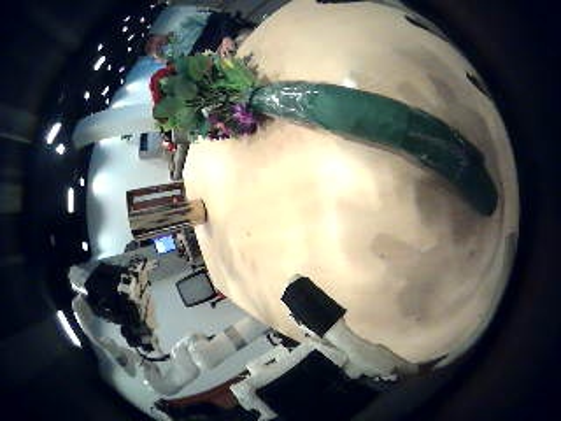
In terms of distance to the camera, between the point at x=377, y=220 and the point at x=207, y=227 the larger belongs to the point at x=207, y=227.
The point at x=286, y=279 lies at roughly 227 mm from the camera.
The segment joining the point at x=277, y=328 and the point at x=349, y=256 has a length of 339 mm.
The distance of the point at x=169, y=134 from the point at x=286, y=279 is about 3500 mm.
Comparing the point at x=277, y=328 with the point at x=220, y=269, the object at greater depth is the point at x=220, y=269.
